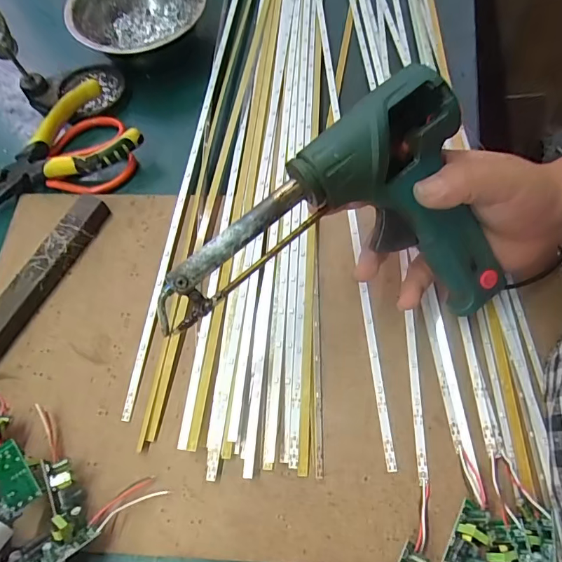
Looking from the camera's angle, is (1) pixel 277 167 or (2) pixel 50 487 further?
(1) pixel 277 167

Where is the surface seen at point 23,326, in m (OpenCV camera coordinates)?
(-0.187, 0.035, 0.315)

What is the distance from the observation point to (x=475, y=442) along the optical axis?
0.807 ft

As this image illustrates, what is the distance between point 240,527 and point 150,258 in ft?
0.680

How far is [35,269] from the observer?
322 millimetres

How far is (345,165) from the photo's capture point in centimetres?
20.9

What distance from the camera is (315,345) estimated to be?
28.5 centimetres

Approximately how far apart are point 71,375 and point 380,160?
25.1cm

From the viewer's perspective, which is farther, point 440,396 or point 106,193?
point 106,193

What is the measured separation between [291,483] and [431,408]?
0.103 m

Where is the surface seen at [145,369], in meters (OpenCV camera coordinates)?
(-0.094, 0.063, 0.292)

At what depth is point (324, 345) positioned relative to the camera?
286 mm

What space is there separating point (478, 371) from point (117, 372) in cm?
24.9

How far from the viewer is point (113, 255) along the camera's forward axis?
33.9 cm

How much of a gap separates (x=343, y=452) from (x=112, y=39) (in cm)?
43.4

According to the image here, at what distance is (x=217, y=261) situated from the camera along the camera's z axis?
8.41 inches

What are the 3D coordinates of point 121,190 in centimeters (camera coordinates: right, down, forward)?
(-13.5, -7.5, 37.2)

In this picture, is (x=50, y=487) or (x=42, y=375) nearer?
(x=50, y=487)

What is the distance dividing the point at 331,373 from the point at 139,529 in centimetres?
15.4

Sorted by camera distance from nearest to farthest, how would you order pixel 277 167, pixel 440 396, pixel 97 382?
pixel 440 396, pixel 97 382, pixel 277 167

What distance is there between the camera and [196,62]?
0.412 metres

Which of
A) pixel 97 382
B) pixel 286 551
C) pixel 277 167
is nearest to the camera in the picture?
pixel 286 551

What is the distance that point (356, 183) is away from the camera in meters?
0.217
